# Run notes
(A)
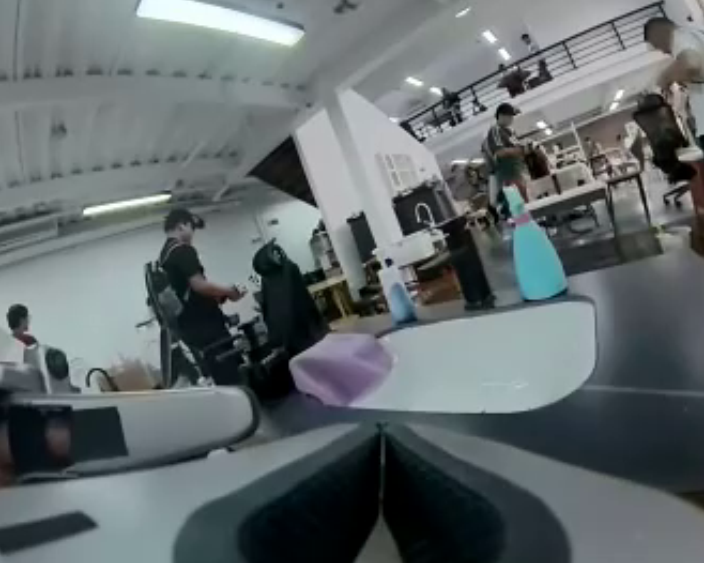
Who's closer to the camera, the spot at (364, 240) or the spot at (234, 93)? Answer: The spot at (234, 93)
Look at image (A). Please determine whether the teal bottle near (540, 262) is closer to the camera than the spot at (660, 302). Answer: No
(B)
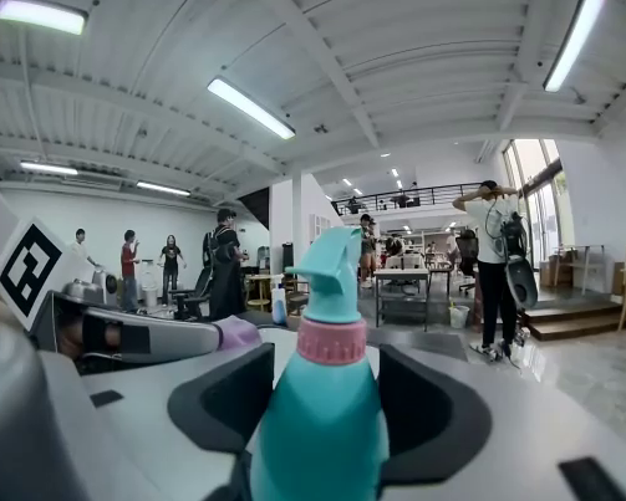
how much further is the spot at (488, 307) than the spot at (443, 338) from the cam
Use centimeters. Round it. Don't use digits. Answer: Eighty-three centimetres
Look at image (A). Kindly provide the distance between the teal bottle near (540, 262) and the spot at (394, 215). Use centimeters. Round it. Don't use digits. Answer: Three hundred six centimetres
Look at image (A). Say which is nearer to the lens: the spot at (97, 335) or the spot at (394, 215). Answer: The spot at (394, 215)
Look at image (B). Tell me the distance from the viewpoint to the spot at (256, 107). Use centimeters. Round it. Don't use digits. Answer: One hundred sixty-nine centimetres
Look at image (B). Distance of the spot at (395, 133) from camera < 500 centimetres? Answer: Yes
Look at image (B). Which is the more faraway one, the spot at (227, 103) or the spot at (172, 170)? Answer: The spot at (172, 170)
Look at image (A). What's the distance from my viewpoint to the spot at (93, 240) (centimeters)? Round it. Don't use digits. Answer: Four hundred twenty-five centimetres
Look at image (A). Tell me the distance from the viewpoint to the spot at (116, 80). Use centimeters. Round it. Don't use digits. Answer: Two hundred three centimetres
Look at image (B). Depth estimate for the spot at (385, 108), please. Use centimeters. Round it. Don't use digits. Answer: Two hundred one centimetres
